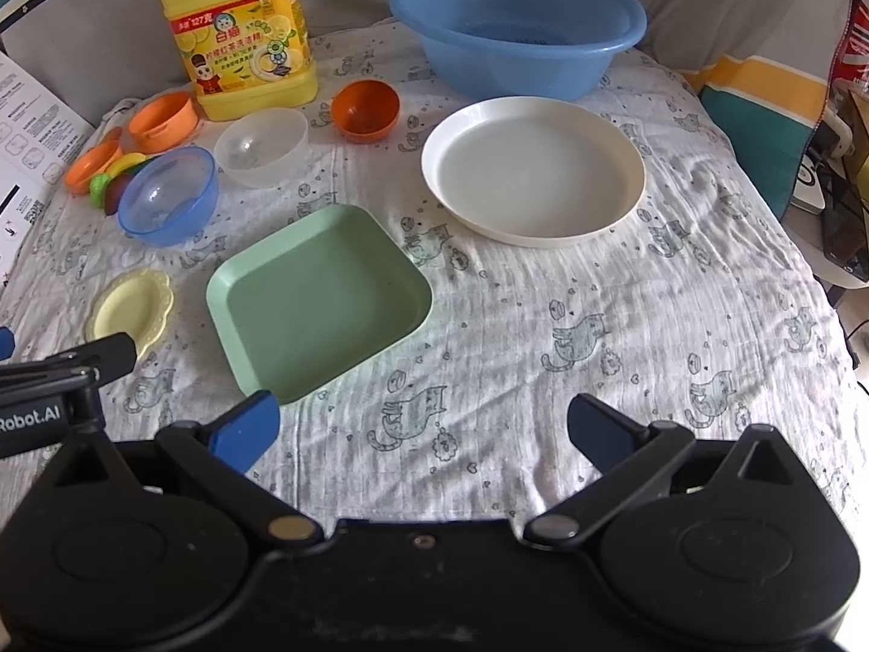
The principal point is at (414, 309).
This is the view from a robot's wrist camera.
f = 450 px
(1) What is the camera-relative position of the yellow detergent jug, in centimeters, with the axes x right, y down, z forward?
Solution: [-19.1, -28.0, 37.0]
